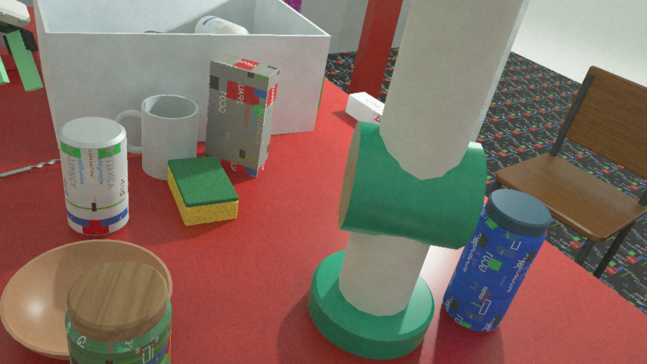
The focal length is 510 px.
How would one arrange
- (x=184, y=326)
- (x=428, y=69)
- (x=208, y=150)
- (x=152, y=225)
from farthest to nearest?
1. (x=208, y=150)
2. (x=152, y=225)
3. (x=184, y=326)
4. (x=428, y=69)

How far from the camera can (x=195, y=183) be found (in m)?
0.637

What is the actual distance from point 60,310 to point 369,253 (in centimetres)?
29.8

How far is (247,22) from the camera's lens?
103.7 cm

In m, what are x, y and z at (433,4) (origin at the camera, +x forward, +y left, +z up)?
(0.355, -0.077, 0.124)

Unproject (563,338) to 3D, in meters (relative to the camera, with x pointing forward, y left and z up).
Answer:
(0.574, -0.272, -0.177)

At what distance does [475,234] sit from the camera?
0.517 meters

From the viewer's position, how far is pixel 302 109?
854 millimetres

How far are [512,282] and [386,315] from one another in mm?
133

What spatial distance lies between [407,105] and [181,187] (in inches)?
13.38

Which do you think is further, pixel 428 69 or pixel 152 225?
pixel 152 225

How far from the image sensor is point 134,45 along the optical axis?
0.664m

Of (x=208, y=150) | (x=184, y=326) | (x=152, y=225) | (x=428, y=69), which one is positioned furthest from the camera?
(x=208, y=150)

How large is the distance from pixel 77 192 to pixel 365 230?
0.315 m

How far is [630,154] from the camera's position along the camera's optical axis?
1894 millimetres

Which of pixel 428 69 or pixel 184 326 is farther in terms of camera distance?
pixel 184 326

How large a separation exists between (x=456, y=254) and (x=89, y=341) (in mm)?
479

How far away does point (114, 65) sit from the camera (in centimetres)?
66.6

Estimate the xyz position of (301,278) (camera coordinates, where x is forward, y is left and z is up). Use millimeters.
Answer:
(579, 25, -111)

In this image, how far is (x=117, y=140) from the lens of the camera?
1.740ft

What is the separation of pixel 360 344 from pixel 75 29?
2.469 ft

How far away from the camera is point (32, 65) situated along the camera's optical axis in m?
0.662
